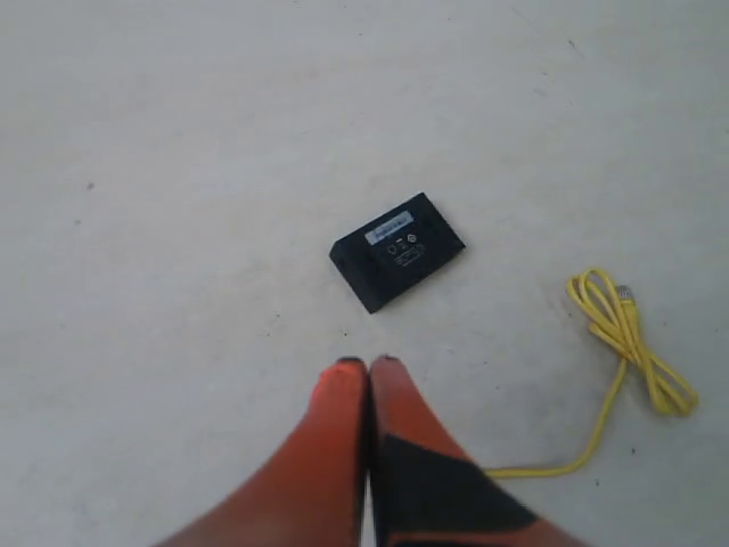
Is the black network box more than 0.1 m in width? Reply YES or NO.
NO
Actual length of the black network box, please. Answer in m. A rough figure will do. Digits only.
0.08
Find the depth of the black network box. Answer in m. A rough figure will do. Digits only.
0.38
